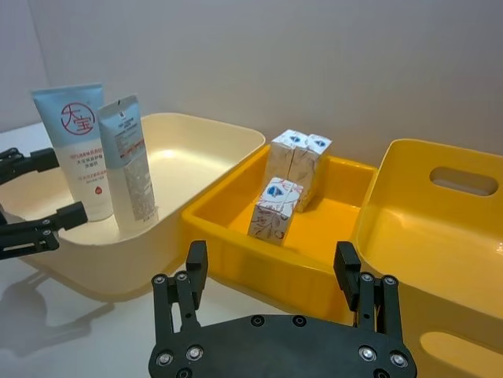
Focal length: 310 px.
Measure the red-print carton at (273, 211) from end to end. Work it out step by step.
True size ≈ 6.8 cm
Endpoints: (264, 239), (285, 179)
Apparent size = sqrt((285 - 264)^2 + (239 - 179)^2) = 64 px
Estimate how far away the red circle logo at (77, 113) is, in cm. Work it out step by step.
True size ≈ 3.8 cm
Endpoints: (77, 102), (77, 135)
Apparent size = 135 - 102 = 33 px
Distance = focal length * true size / apparent size = 310 * 3.8 / 33 = 35.7 cm
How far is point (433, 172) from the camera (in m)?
0.43
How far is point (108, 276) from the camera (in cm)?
29.2
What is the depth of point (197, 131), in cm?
58.4
